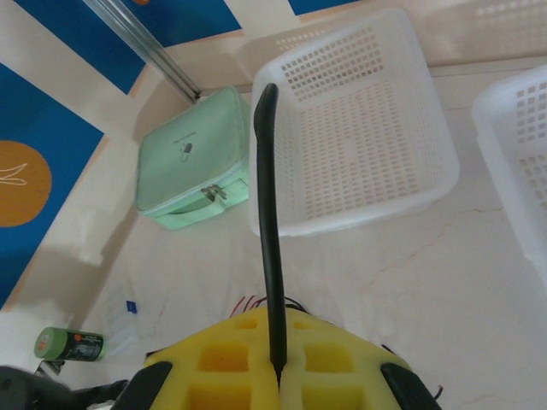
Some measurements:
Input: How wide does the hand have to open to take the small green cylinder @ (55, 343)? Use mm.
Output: 50 mm
